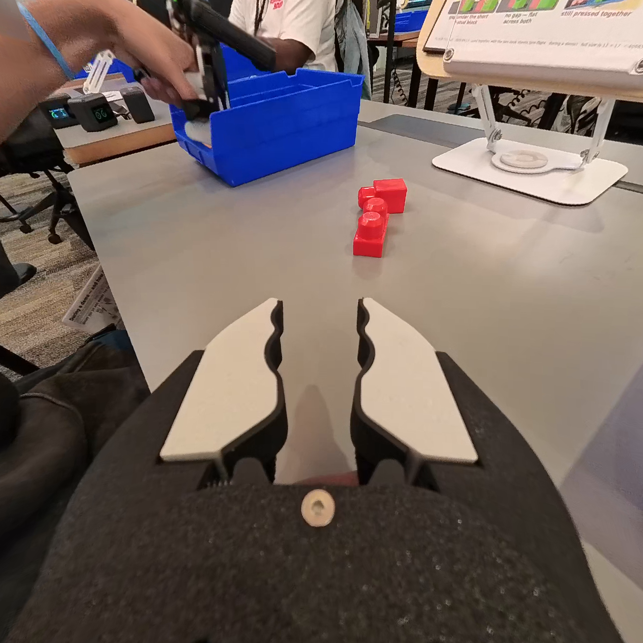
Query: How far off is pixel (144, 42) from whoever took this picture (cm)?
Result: ~34.5 centimeters
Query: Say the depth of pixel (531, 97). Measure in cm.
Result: ~247.7 centimeters
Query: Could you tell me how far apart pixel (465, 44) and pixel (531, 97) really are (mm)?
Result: ~3266 millimeters
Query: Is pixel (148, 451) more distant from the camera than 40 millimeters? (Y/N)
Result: Y
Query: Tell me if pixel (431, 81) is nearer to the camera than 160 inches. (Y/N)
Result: Y
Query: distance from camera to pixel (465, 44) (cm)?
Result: ~32.7 centimeters
